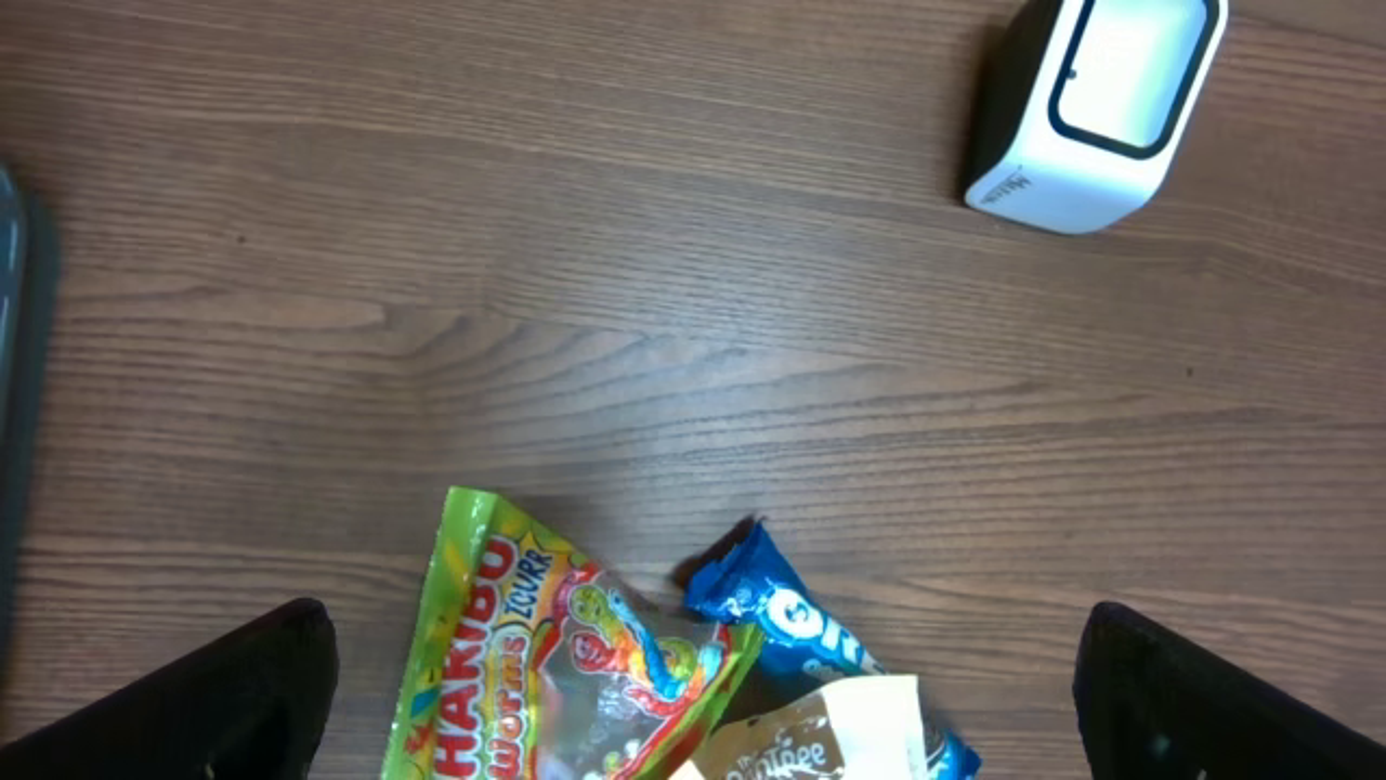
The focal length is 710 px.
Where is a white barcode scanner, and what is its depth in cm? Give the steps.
Location: (1099, 63)
Edges: (988, 73), (1183, 129)
Size in pixels = sqrt((1183 - 988)^2 + (129 - 73)^2) = 203 px
Physical size ≈ 10.6 cm
Depth = focal length * physical size / size in pixels = 710 * 10.6 / 203 = 37.1 cm
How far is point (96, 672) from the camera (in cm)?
32.4
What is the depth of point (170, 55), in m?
0.340
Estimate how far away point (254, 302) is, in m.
0.342
